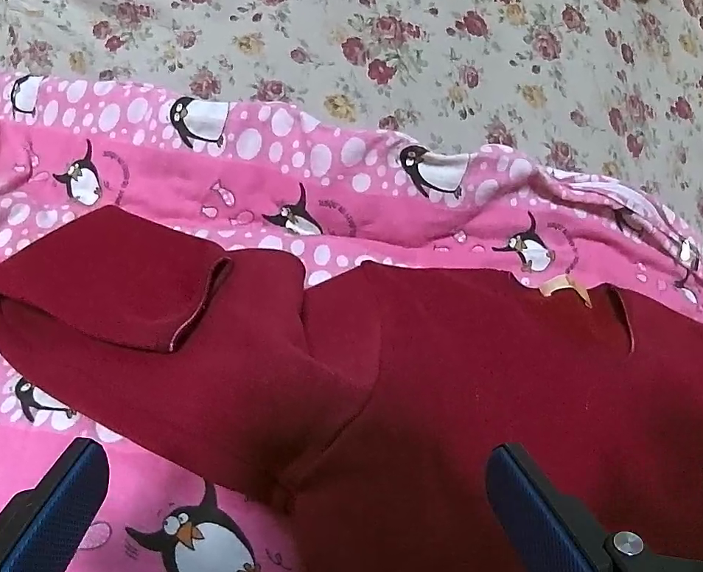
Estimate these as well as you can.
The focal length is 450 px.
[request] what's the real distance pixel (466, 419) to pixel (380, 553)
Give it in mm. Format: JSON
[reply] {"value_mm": 81}
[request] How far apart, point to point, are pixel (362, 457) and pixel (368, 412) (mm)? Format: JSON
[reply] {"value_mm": 23}
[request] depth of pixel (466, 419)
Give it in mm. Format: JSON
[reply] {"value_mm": 198}
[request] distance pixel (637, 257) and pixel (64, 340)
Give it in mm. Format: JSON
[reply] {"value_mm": 439}
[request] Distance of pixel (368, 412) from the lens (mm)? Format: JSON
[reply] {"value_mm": 180}
